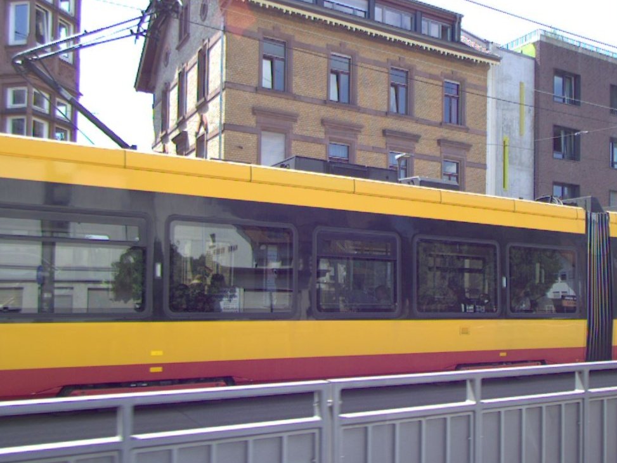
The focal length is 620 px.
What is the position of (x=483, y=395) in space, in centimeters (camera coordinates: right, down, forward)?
(302, 271, 1041)

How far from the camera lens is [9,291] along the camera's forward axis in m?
9.39

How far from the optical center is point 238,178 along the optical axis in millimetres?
8763

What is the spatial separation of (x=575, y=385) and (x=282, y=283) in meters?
5.19

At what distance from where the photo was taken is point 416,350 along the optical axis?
9.85 meters

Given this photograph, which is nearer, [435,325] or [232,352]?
[232,352]

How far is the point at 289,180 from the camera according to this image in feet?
30.0

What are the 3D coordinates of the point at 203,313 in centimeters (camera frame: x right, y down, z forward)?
(-136, 104, 831)

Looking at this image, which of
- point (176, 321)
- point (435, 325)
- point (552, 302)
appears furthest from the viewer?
point (552, 302)

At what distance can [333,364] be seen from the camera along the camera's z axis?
916 cm

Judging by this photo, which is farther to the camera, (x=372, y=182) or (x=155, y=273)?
(x=372, y=182)

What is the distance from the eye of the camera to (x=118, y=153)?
317 inches

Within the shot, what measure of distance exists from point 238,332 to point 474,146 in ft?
78.5

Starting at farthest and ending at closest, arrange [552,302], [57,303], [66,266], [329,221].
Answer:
[552,302] → [329,221] → [66,266] → [57,303]

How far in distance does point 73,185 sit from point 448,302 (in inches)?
237

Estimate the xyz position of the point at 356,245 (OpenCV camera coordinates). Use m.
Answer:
(0.80, 0.23, 10.36)

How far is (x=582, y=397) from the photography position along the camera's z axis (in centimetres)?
875

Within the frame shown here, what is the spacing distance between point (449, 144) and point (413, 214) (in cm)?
2018

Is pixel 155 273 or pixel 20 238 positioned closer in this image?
pixel 20 238

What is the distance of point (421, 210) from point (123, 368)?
201 inches

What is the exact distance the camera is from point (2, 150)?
7.51 meters

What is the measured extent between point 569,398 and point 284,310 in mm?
4326

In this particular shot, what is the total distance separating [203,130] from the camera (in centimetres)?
2632
